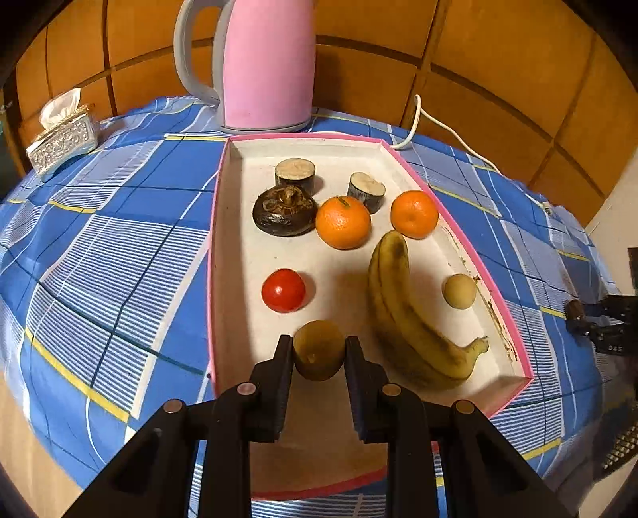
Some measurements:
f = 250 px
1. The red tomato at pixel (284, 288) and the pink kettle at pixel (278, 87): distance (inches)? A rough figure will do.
Approximately 11 in.
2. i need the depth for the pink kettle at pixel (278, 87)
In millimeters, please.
Approximately 236 mm.
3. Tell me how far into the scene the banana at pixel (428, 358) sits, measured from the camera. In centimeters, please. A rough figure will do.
12 cm.
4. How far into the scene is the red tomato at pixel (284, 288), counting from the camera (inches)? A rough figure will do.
Around 5 in.
